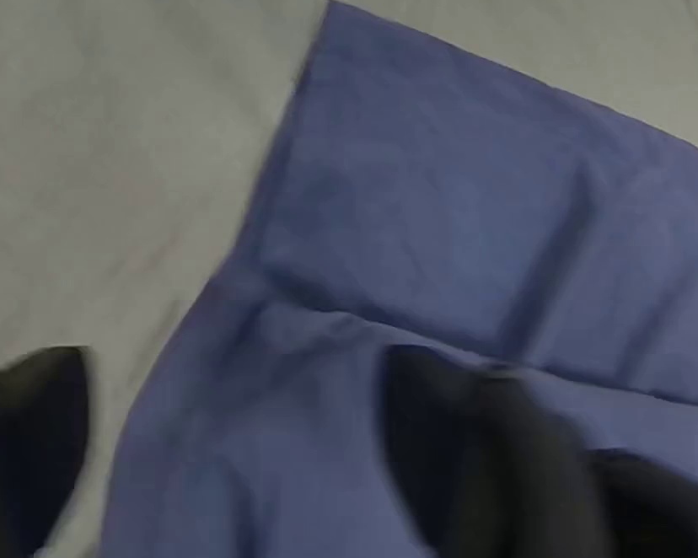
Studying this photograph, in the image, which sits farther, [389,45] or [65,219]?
[389,45]

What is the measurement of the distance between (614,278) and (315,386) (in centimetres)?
17.2

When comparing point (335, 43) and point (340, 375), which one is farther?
point (335, 43)

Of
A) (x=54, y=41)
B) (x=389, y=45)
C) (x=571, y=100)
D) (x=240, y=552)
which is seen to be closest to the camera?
(x=240, y=552)

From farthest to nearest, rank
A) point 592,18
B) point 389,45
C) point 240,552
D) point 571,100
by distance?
point 592,18 → point 571,100 → point 389,45 → point 240,552

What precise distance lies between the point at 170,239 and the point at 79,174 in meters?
0.05

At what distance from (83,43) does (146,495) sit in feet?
0.72

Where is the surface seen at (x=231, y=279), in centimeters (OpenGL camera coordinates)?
(-4.7, -0.1, -19.2)

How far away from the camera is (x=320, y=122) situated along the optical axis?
0.22 metres

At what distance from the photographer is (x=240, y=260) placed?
19.5 cm

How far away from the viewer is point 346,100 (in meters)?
0.23

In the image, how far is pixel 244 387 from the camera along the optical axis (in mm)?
182

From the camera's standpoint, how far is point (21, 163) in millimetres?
176

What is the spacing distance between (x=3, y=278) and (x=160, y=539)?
122mm

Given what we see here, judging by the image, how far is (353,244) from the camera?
0.21 meters

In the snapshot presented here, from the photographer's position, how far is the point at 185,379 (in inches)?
6.97

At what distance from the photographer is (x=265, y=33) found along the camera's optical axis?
0.23 metres

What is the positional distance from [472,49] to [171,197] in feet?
0.66

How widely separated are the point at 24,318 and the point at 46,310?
0.01 metres

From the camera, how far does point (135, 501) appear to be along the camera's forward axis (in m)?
0.16

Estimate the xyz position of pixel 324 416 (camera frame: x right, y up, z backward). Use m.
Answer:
(-0.008, -0.055, -0.188)

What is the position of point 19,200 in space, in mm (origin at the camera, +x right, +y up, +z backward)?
(-142, 28, -173)

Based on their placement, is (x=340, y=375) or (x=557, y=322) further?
(x=557, y=322)
